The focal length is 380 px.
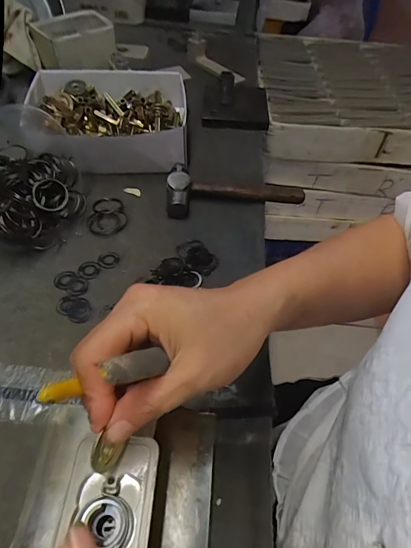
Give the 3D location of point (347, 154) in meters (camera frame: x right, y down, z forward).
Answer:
(0.322, -0.273, 0.859)

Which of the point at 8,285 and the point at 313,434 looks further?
the point at 8,285

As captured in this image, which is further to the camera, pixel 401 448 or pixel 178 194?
pixel 178 194

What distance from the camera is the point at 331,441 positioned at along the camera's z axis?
25.9cm

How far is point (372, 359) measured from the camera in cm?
22.0

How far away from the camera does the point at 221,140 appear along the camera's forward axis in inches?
21.94

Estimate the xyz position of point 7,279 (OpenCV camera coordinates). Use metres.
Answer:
(-0.197, 0.006, 0.376)

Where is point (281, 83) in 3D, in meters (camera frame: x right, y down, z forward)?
(0.181, -0.457, 0.904)

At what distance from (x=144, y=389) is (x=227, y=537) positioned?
5.49 inches

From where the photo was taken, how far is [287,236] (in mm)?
1046

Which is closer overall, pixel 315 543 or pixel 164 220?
pixel 315 543

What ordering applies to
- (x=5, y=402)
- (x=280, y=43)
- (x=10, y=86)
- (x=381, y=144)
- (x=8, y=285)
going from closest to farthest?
1. (x=5, y=402)
2. (x=8, y=285)
3. (x=10, y=86)
4. (x=381, y=144)
5. (x=280, y=43)

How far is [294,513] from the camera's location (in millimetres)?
276

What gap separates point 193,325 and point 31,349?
8.06 inches

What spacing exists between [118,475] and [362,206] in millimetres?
922

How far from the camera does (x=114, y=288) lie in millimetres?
375

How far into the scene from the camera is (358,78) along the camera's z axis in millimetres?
923

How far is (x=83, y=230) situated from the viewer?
422mm

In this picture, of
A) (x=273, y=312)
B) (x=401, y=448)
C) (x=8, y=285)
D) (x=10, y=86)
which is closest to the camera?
(x=401, y=448)

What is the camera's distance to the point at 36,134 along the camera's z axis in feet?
1.395

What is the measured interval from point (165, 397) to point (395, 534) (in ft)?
0.397

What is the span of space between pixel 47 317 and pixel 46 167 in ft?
0.541

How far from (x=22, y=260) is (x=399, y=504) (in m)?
0.371
